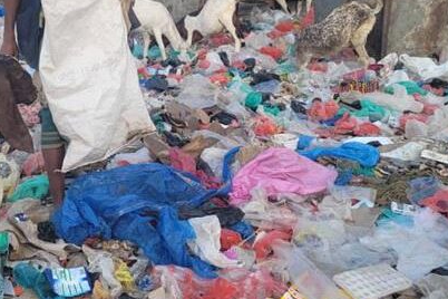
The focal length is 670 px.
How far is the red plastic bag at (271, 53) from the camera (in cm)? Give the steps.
Edge pixels: (261, 47), (283, 56)
Real size ≈ 24.2 cm
Size in pixels = √((283 − 261)² + (56 − 47)²) = 24 px
Depth = focal length × real size / size in pixels = 670 × 24.2 / 24 = 675.6 cm
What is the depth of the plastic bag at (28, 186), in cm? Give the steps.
Edge pixels: (8, 195), (48, 191)
Real size ≈ 23.2 cm
Size in pixels = √((48 − 8)² + (195 − 191)²) = 40 px
Depth = focal length × real size / size in pixels = 670 × 23.2 / 40 = 388.6 cm
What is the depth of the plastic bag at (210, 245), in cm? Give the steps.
Edge pixels: (197, 217), (221, 268)
Real size ≈ 26.4 cm
Size in pixels = √((221 − 197)² + (268 − 217)²) = 56 px
Depth = focal length × real size / size in pixels = 670 × 26.4 / 56 = 315.9 cm
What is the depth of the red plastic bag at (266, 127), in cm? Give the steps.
Edge pixels: (252, 127), (280, 127)
Real size ≈ 19.8 cm
Size in pixels = 280 − 252 = 28 px
Depth = focal length × real size / size in pixels = 670 × 19.8 / 28 = 473.8 cm
